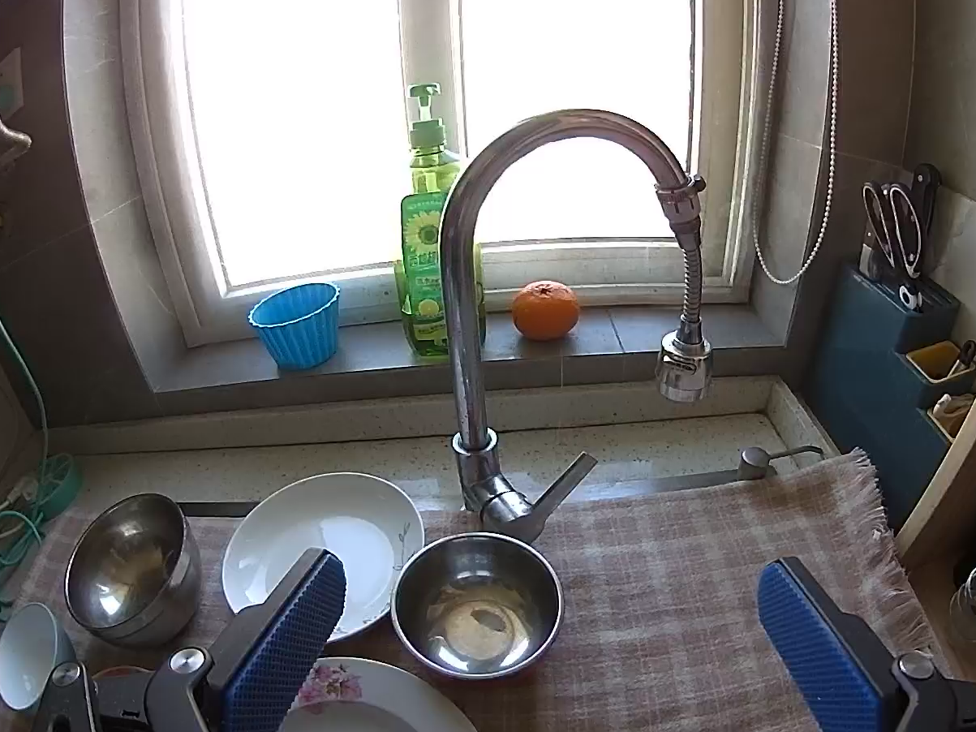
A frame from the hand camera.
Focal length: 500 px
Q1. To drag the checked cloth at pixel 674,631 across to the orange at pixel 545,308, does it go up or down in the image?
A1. Up.

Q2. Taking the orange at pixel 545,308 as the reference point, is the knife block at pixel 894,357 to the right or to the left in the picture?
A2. Right.

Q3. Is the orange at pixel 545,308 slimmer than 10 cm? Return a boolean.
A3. True

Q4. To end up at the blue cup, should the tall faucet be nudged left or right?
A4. Left.

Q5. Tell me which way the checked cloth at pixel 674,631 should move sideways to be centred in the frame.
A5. Left.

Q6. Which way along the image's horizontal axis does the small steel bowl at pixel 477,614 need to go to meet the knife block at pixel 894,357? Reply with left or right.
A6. Right.

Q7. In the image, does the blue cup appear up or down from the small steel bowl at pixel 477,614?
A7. Up.

